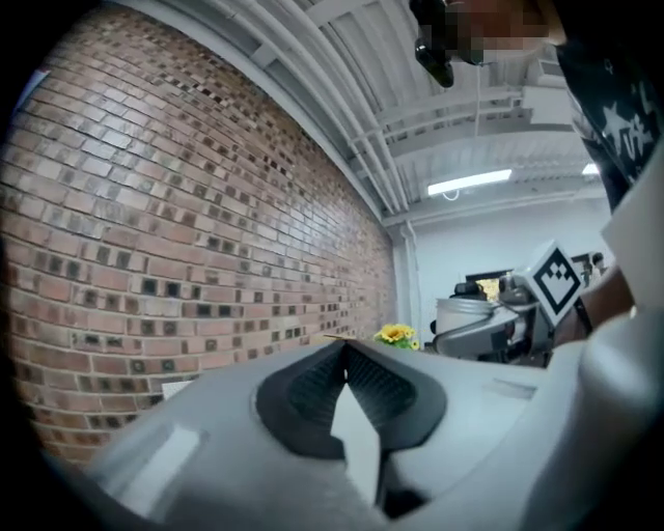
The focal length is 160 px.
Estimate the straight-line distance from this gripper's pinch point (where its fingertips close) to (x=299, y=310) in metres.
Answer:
0.73

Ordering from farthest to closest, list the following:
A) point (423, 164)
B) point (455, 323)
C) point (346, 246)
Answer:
point (423, 164) > point (346, 246) > point (455, 323)

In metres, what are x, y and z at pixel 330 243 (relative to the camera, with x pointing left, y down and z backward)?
(0.047, -0.133, -1.127)

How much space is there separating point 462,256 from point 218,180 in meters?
3.35

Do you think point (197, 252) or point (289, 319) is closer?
point (197, 252)

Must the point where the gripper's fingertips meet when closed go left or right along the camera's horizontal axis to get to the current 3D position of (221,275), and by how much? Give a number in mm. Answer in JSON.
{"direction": "left", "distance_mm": 416}

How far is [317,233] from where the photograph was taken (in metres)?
1.01

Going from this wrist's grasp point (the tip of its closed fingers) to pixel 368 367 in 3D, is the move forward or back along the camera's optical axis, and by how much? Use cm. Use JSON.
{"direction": "back", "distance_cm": 3.2}

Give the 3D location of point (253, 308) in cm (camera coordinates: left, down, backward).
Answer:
(33.2, 18.8, -56.9)

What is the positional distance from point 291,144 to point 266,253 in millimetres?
764

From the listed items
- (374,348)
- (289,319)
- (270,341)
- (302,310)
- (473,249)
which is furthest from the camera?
(473,249)

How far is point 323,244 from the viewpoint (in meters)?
1.05

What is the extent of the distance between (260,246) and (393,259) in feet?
9.28

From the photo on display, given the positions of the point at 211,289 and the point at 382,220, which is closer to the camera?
the point at 211,289

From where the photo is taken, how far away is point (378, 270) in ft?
6.66

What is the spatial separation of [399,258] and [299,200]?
2649mm

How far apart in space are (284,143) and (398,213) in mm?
2205

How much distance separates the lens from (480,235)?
2266 mm

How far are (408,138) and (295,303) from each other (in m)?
2.13

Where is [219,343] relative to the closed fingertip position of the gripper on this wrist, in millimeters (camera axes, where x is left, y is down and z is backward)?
(411, 229, -317)

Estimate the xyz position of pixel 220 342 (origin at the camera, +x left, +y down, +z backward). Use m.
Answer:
(0.401, 0.280, -0.431)

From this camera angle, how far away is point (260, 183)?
0.67 metres

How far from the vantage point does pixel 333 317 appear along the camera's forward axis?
1.03 meters

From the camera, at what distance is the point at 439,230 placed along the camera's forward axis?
8.782 feet

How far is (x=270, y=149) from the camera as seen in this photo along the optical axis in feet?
2.36

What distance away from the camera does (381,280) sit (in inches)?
83.49

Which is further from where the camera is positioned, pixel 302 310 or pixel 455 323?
pixel 302 310
